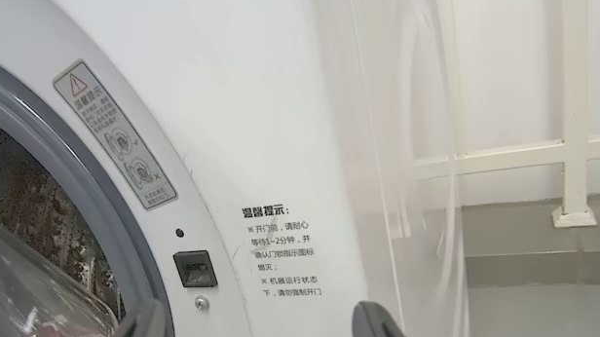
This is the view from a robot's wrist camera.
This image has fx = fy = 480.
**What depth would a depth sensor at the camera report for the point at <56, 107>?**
Roughly 25.7 centimetres

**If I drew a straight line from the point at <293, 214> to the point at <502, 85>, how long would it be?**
Roughly 107.9 centimetres

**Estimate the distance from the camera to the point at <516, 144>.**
Roughly 118.3 centimetres

